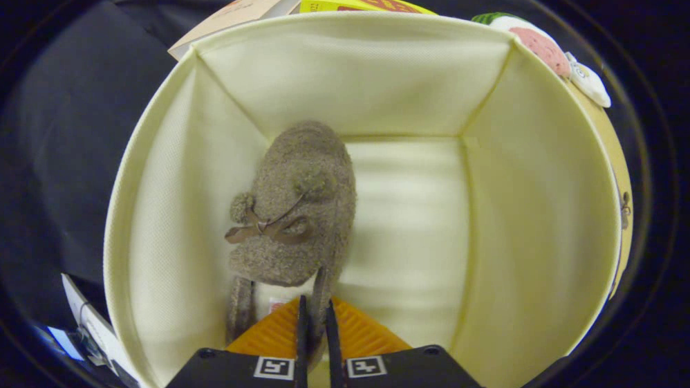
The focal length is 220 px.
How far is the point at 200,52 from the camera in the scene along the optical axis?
3.15 inches

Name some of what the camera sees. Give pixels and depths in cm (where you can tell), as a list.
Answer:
- square black-and-white coded marker (274, 368)
- small white tag (272, 300)
- grey-brown fuzzy shoe (296, 211)
- yellow carton (355, 0)
- cream fabric storage box (349, 66): 11.2 cm
- beige card (238, 14)

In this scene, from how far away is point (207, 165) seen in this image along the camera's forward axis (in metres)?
0.110

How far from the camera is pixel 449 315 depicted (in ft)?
0.513

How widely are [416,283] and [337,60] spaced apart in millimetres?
194

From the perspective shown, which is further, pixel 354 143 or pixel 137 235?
pixel 354 143

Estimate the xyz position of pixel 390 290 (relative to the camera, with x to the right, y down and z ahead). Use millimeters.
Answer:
(40, 90, 165)

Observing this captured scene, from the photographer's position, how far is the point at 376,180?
195 mm

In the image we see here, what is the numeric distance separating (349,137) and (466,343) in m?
0.253

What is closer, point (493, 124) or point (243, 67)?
point (243, 67)

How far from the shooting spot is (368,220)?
186mm

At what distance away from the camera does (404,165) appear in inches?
7.77

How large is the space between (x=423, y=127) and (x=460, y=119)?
1.45 inches

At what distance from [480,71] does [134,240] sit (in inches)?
8.32

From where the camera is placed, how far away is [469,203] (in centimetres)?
18.3

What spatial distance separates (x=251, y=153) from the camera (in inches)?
6.47

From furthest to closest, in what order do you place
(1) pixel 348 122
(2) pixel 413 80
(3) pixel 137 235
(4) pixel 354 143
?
1. (4) pixel 354 143
2. (1) pixel 348 122
3. (2) pixel 413 80
4. (3) pixel 137 235

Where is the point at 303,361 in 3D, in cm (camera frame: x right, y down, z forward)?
(-1.4, 7.7, 6.3)
